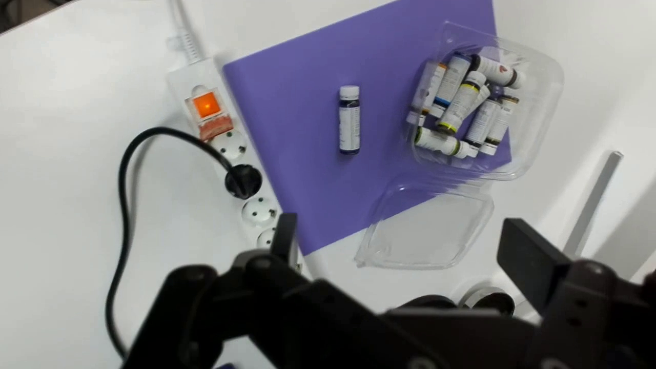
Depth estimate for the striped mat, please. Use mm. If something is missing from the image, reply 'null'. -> null
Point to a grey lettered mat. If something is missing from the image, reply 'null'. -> null
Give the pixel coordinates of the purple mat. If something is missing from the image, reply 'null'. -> (x=307, y=128)
